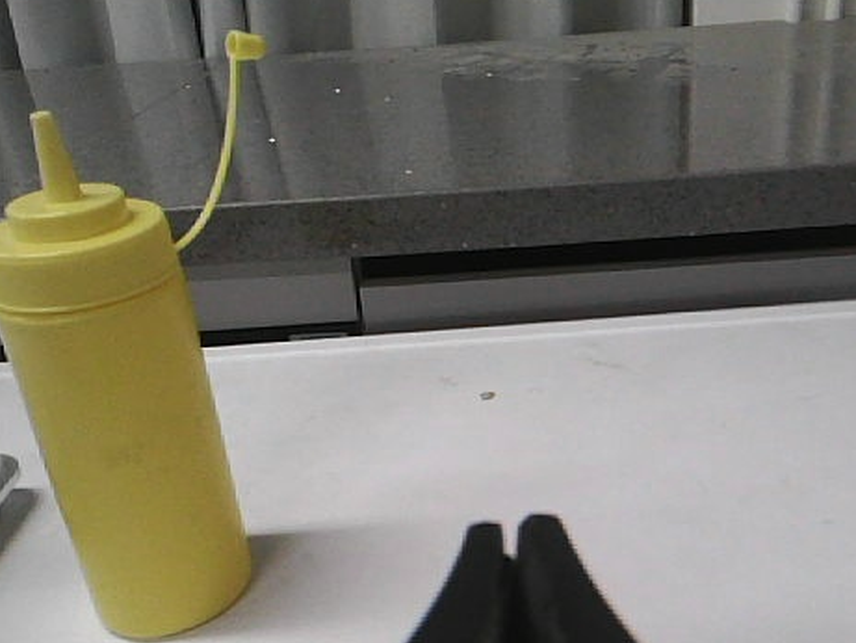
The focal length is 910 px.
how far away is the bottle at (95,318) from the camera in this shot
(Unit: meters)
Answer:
That's 0.31 m.
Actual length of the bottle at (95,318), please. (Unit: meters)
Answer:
My estimate is 0.20 m.
